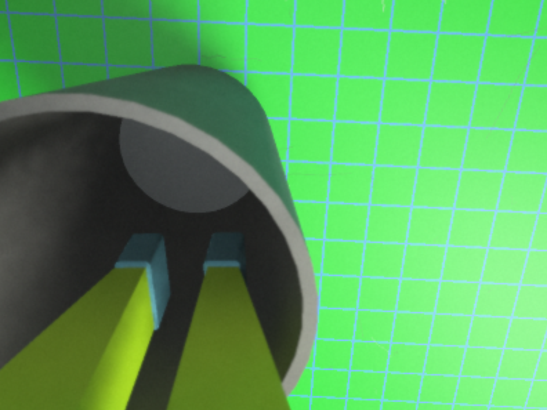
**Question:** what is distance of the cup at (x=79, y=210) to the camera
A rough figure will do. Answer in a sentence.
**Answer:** Along the camera's viewing axis, the cup at (x=79, y=210) is 17 cm out.

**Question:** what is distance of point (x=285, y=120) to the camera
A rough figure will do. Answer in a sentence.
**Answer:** Along the camera's viewing axis, point (x=285, y=120) is 20 cm out.

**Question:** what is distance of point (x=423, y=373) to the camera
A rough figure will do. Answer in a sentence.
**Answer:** Along the camera's viewing axis, point (x=423, y=373) is 25 cm out.

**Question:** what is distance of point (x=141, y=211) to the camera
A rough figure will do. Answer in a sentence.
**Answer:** Along the camera's viewing axis, point (x=141, y=211) is 20 cm out.

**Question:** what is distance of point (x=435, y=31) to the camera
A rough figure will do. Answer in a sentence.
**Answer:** Along the camera's viewing axis, point (x=435, y=31) is 18 cm out.

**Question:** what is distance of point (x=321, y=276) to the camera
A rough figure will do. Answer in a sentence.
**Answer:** Along the camera's viewing axis, point (x=321, y=276) is 23 cm out.

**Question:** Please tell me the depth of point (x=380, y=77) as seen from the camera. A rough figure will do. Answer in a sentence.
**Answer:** Relative to the camera, point (x=380, y=77) sits at a depth of 19 cm.

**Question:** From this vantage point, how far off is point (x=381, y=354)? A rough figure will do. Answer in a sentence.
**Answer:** Along the camera's viewing axis, point (x=381, y=354) is 24 cm out.

